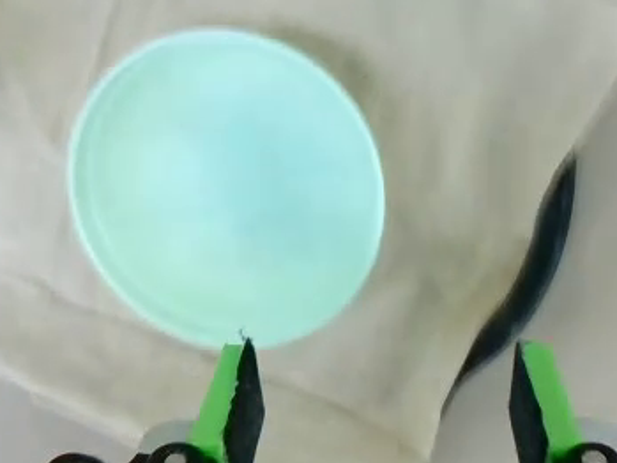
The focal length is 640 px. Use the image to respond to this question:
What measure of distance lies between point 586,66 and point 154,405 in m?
0.242

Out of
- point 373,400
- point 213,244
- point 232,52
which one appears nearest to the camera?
point 232,52

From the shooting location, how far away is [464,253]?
0.257 m

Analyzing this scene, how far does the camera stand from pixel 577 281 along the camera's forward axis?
0.259 meters

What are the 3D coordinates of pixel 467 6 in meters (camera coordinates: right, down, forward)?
(0.058, -0.084, 0.224)

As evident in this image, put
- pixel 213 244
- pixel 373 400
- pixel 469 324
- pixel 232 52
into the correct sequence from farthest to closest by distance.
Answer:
pixel 373 400 → pixel 469 324 → pixel 213 244 → pixel 232 52

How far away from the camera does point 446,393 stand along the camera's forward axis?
0.259 metres

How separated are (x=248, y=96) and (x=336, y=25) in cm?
5.5

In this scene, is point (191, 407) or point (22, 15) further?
point (191, 407)

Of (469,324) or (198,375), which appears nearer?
(469,324)

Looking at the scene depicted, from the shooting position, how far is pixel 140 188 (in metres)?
0.227

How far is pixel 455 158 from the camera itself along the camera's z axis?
0.245 meters

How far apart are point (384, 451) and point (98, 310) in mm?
151

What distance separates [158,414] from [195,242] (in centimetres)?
11.2

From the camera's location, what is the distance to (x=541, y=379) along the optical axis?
0.123 meters

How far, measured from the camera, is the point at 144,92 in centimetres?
21.3

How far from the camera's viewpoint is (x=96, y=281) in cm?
29.6

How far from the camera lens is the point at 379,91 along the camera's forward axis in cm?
24.3

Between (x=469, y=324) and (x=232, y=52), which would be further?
(x=469, y=324)

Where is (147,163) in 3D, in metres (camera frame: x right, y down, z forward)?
(-0.058, -0.024, 0.224)

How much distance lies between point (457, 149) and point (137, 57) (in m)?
0.125

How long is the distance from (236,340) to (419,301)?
0.082 metres

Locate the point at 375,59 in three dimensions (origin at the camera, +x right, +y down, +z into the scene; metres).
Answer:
(0.025, -0.066, 0.239)
